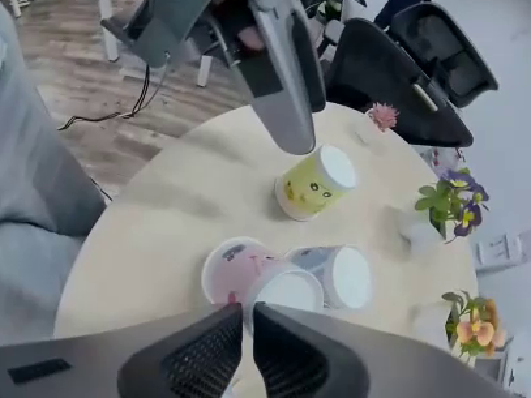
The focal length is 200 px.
### How long is it, the cup seen at (x=325, y=176), in mm?
94mm.

### How wide should I open the fingers to get around the cup seen at (x=325, y=176), in mm?
54mm.

### what depth is the cup seen at (x=325, y=176) at
Report lengths in mm.
178mm.

